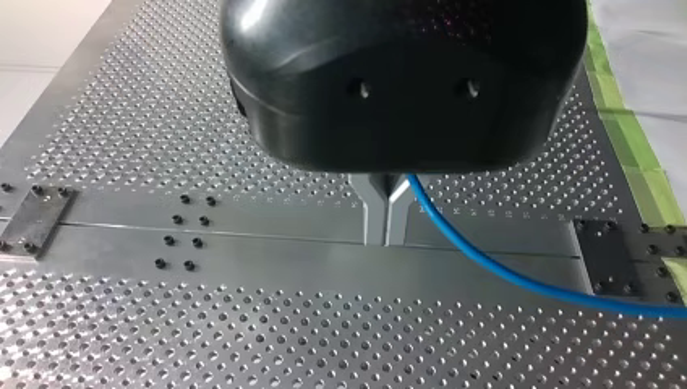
Q: the depth at point [666, 347] in inches?
A: 18.4
Q: Roughly how much farther back than point [198, 355] is point [96, 83] in inches?
A: 10.3
Q: what's the real distance point [198, 355] to point [509, 214]
(Unit: inches)
A: 14.5
Q: Judging from the image, how far is point [221, 284] from point [96, 83] in inches?
A: 16.1
Q: How far is point [622, 321] away from point [321, 289] in inches?
A: 11.7
